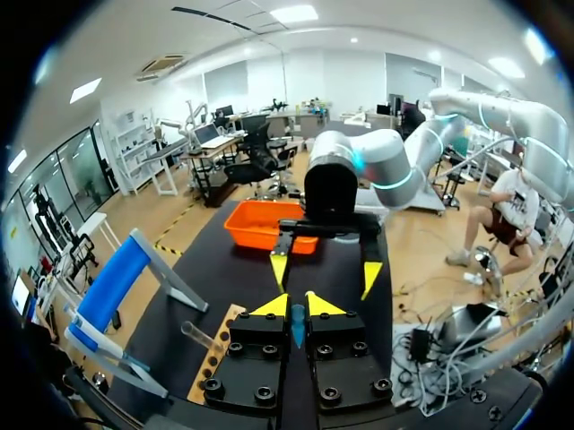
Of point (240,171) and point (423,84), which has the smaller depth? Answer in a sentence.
Between point (423,84) and point (240,171), the nearer to the camera turns out to be point (240,171).
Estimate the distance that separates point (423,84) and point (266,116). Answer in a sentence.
In the real scene, point (423,84) and point (266,116) are separated by 4.07m, point to point.
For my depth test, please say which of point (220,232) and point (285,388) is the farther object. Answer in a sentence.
For point (220,232) versus point (285,388), the deeper object is point (220,232).
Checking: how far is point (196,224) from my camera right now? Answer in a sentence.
Judging by eye, point (196,224) is 2.02m from the camera.
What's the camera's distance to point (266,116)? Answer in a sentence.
From the viewpoint of this photo, point (266,116) is 3.41m away.
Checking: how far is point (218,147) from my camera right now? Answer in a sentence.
Point (218,147) sits 1.85m from the camera.
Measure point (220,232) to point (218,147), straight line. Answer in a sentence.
distance from point (220,232) to point (218,147) is roughly 1.57m
